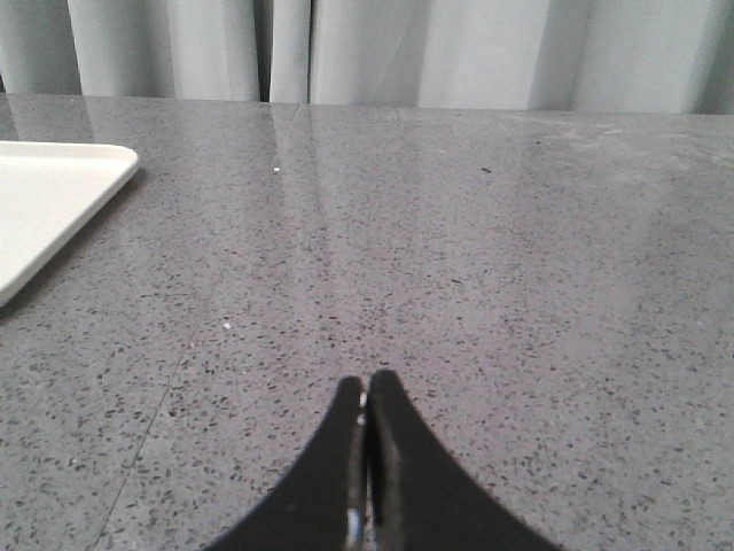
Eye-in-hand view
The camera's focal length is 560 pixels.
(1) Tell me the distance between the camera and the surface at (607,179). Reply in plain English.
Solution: It's 43.3 centimetres away.
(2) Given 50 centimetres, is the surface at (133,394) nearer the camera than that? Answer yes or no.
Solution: Yes
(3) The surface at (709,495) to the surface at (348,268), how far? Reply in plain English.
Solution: Roughly 18.6 centimetres in a straight line.
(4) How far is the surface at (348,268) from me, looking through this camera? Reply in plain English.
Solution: 30.6 centimetres or so.
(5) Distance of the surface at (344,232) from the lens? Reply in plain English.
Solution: It's 34.3 centimetres away.
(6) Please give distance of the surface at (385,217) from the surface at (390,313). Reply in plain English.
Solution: Just about 10.9 centimetres.
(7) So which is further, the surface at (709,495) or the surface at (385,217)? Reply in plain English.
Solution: The more distant is the surface at (385,217).
